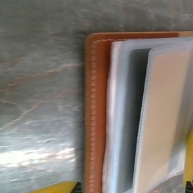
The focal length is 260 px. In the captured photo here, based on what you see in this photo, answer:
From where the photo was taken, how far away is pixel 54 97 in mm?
129

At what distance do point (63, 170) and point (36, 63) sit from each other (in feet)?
0.199

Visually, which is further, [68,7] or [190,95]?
[190,95]

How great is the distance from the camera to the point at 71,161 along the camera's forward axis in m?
0.145

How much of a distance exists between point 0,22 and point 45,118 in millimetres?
47

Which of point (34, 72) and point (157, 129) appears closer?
point (34, 72)

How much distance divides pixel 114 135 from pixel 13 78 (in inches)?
2.30

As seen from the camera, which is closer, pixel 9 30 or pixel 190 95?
pixel 9 30

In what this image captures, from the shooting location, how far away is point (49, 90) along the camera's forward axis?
4.98 inches

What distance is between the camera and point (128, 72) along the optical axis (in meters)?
0.133

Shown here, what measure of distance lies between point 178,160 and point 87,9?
117 mm

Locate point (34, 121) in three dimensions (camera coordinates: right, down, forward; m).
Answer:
(-0.029, 0.012, 0.128)

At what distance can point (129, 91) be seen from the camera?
0.449 ft

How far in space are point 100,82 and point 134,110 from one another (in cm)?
2.5

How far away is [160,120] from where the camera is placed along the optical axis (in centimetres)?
14.8

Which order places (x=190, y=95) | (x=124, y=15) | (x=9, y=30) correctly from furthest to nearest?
(x=190, y=95) > (x=124, y=15) > (x=9, y=30)

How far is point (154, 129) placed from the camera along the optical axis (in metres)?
0.147

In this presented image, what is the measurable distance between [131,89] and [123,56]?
0.019 m

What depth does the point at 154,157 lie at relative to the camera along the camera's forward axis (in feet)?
0.514

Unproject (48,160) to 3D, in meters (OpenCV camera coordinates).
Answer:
(-0.024, 0.033, 0.138)

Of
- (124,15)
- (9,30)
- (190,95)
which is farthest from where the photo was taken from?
(190,95)

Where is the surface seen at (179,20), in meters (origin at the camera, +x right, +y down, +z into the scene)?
(0.049, -0.045, 0.149)

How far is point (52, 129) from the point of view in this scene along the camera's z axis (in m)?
0.134
